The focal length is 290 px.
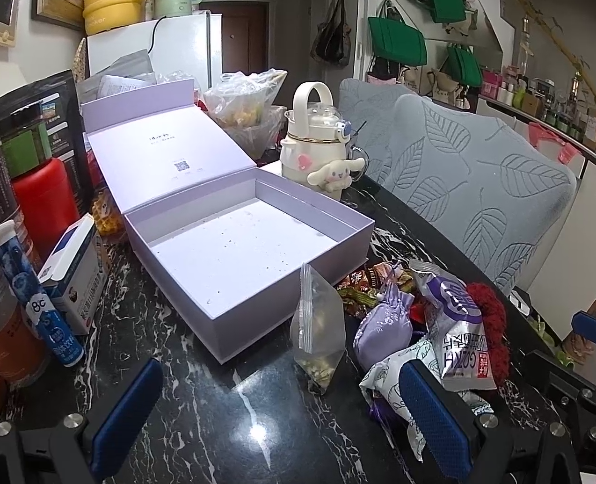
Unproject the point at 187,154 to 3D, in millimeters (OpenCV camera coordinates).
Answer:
(-169, -141, 410)

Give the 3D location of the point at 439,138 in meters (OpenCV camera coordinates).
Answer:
(0.306, -0.231, 0.543)

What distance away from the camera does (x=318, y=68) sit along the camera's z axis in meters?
2.46

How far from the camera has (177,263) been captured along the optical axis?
32.7cm

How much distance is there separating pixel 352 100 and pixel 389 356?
101.3 centimetres

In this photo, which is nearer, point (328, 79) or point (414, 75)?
point (414, 75)

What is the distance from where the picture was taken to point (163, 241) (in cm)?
36.2

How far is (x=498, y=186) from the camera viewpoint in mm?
436

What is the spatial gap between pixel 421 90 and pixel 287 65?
177.3 centimetres

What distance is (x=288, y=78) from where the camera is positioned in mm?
3119

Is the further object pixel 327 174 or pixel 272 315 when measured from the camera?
pixel 327 174

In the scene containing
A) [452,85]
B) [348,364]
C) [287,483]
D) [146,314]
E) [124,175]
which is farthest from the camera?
[452,85]

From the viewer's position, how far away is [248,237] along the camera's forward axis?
0.38m

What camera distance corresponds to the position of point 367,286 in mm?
253

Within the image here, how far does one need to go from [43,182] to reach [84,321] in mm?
167

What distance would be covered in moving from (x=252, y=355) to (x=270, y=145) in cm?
55.3

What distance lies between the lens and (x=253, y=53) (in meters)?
3.29

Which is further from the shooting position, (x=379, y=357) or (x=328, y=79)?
(x=328, y=79)

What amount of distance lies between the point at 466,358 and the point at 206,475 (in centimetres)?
20.9

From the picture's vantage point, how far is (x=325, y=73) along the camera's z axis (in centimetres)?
233.6

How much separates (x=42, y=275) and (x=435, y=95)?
2702mm

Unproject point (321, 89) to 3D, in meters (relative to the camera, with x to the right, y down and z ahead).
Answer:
(0.037, -0.226, 0.380)

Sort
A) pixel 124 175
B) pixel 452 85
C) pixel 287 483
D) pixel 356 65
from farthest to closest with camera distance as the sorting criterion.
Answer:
pixel 452 85 → pixel 356 65 → pixel 124 175 → pixel 287 483
